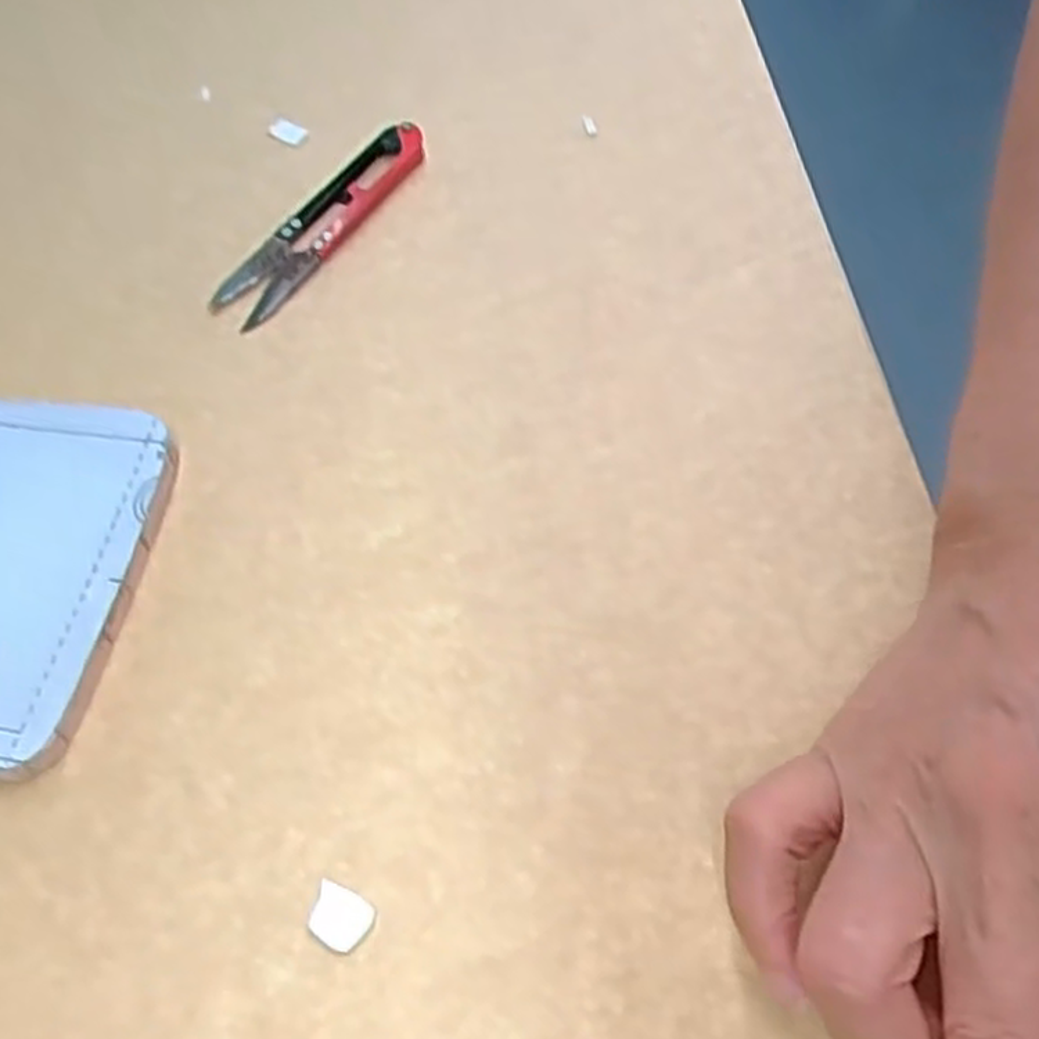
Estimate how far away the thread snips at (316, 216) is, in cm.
37.0
